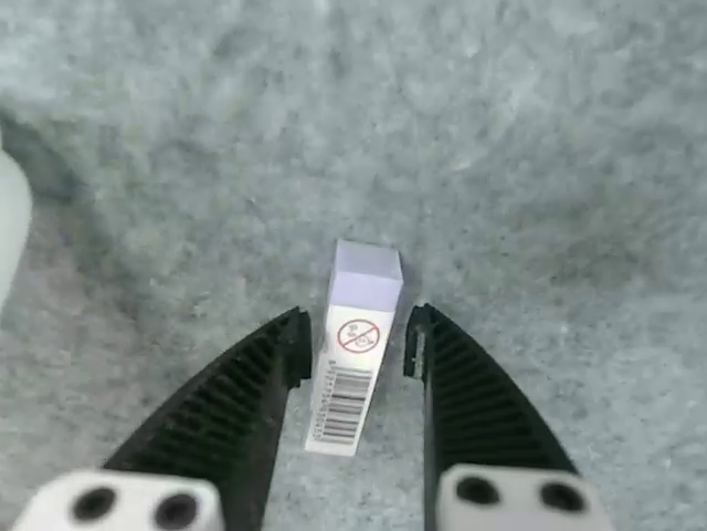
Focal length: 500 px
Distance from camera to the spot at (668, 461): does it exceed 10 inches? Nope
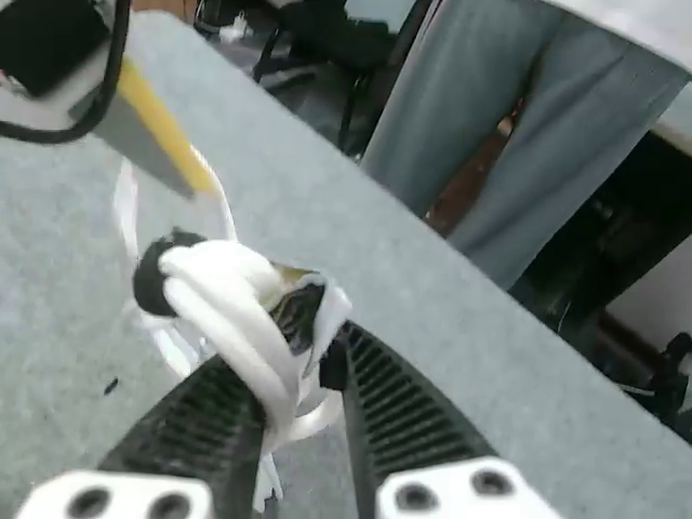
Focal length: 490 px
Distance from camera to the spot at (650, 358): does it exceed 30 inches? Yep
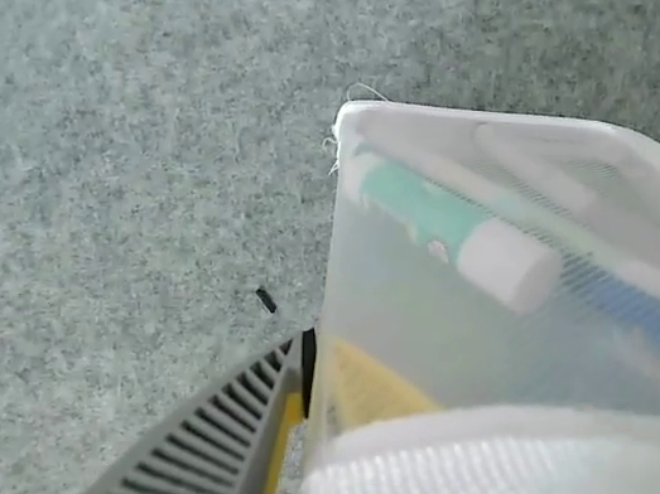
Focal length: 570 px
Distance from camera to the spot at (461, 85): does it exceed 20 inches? Nope
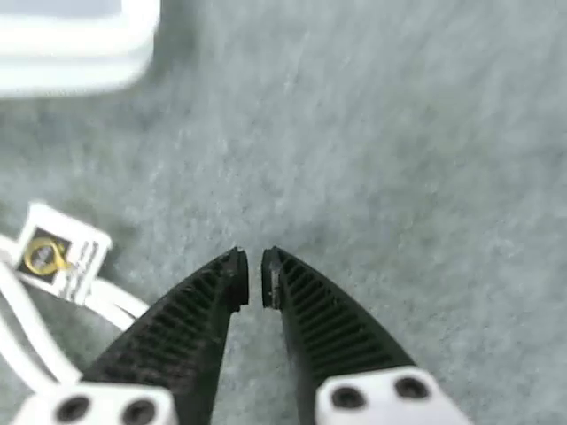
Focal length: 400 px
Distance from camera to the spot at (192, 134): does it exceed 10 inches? Nope
